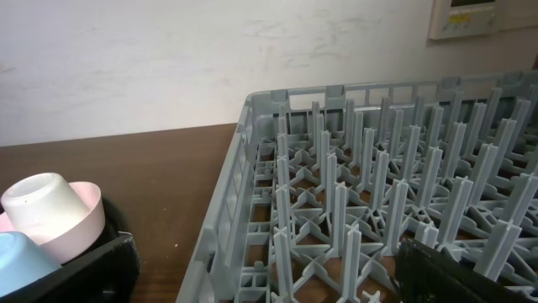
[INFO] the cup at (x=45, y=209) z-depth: 29.7cm
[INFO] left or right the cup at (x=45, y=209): Left
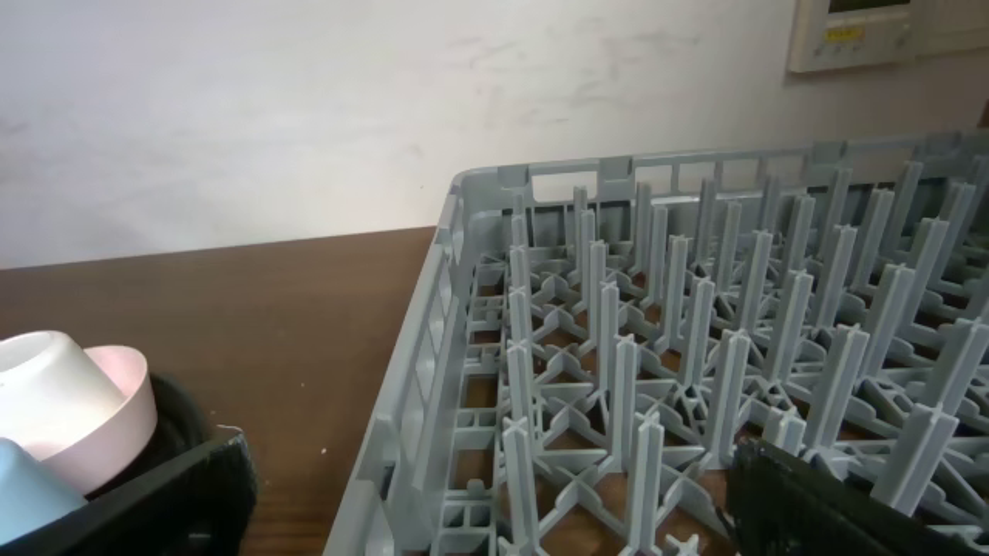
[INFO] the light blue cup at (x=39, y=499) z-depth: 23.1cm
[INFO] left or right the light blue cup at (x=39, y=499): Left
